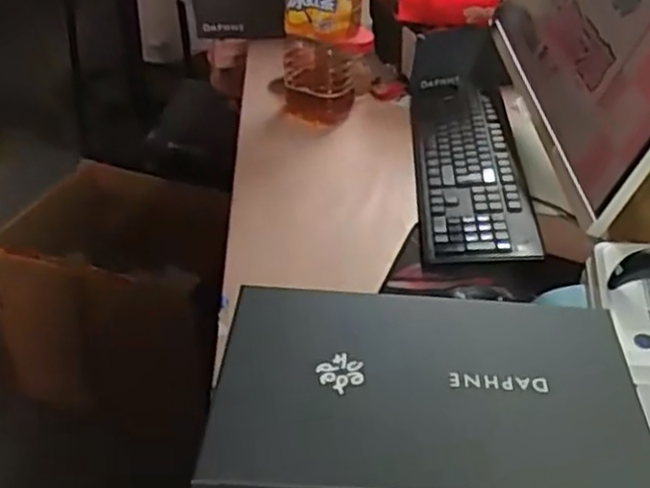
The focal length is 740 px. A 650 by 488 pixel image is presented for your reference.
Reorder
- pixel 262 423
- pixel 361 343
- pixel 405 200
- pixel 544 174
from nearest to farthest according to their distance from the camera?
pixel 262 423 < pixel 361 343 < pixel 405 200 < pixel 544 174

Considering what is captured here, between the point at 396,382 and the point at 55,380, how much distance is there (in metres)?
1.036

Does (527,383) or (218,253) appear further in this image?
(218,253)

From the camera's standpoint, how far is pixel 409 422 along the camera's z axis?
50.3cm

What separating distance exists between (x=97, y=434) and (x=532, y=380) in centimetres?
105.6

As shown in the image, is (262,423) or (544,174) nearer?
(262,423)

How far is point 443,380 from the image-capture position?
0.522m

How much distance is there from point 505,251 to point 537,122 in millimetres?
201

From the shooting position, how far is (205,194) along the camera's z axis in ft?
4.826

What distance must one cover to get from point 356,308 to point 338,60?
61.2cm

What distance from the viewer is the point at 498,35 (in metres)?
1.204

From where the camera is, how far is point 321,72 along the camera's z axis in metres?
1.099

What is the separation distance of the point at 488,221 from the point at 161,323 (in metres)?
0.642

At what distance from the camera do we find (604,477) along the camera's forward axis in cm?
46.5

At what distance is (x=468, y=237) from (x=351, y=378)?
434 millimetres

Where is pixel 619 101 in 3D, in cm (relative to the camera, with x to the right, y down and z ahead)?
(34.6, -16.7, 83.0)

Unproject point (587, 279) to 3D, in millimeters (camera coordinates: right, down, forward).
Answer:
(281, 38, 766)

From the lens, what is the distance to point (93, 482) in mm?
1374

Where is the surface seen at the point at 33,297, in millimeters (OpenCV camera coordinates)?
(-500, 91, 1344)

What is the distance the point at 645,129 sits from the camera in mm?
754

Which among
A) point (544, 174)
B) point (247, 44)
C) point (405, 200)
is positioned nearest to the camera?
point (405, 200)

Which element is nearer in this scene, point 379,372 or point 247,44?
point 379,372

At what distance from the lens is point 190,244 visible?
1538mm
